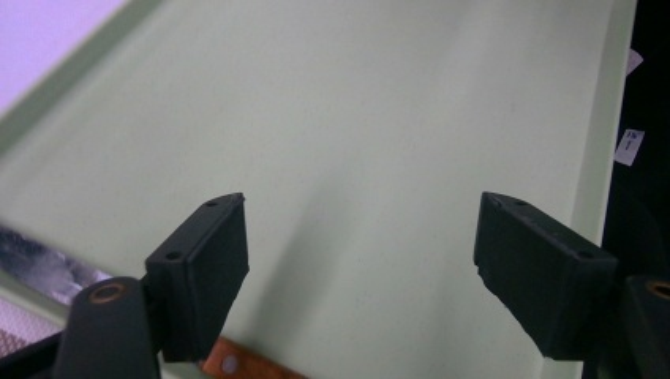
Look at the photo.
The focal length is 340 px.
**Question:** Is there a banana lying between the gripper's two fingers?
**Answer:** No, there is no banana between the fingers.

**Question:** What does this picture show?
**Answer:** Two black gripper fingers reach over a pale greenish-grey tray-like surface with a raised rim, with part of a riveted orange-brown object at the bottom edge.

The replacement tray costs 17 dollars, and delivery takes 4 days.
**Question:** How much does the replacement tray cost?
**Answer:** The replacement tray costs 17 dollars.

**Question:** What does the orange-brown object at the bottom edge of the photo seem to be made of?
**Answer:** It seems to be made of wood, with a metal rivet in it.

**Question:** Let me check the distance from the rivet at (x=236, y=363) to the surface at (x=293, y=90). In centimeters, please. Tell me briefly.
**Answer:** roughly 13.7 cm

